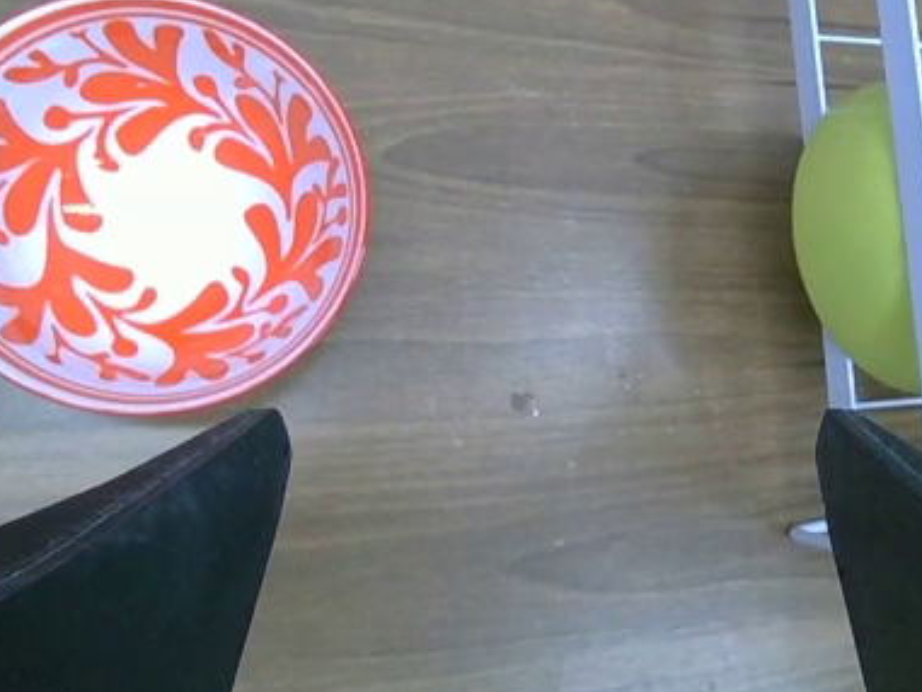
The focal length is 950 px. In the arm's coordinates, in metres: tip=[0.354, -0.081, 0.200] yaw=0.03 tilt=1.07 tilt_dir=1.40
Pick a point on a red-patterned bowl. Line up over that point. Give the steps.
Red-patterned bowl: at (134, 173)
Spot straight below the gripper: (390, 452)
Gap right in the picture ≈ -0.083 m
Gap up in the picture ≈ 0.084 m
Picture right, in the arm's axes = (cos(yaw), sin(yaw)) = (cos(0.03), sin(0.03)) = (1.000, 0.030)
Picture up, in the arm's axes = (-sin(yaw), cos(yaw)) = (-0.030, 1.000)
Move = gap right · picture right + gap up · picture up = -0.083 · (1.000, 0.030) + 0.084 · (-0.030, 1.000) = (-0.086, 0.082) m
Target = tip + move = (0.354, -0.081) + (-0.086, 0.082) = (0.268, 0.001) m
Distance to move = √((-0.086)² + 0.082²) = 0.119 m
Lined up before moving (within 0.02 m)? 0.119 ≥ 0.02, so no
